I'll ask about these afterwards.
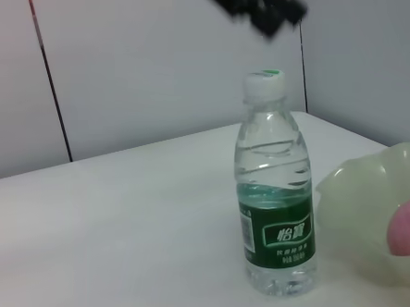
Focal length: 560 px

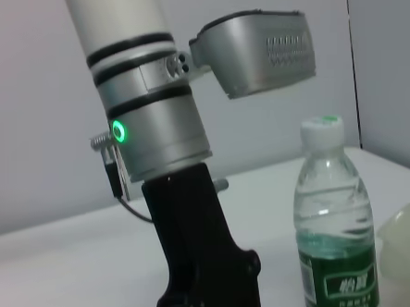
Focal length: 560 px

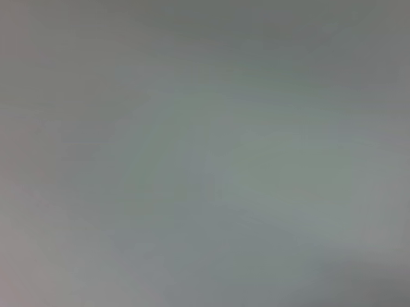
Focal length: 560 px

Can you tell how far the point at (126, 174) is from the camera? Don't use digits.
Twenty-one centimetres
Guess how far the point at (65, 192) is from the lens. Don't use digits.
Twenty centimetres
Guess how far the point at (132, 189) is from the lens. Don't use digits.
Twenty-one centimetres
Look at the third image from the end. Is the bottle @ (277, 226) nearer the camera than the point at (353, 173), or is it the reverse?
The bottle @ (277, 226)
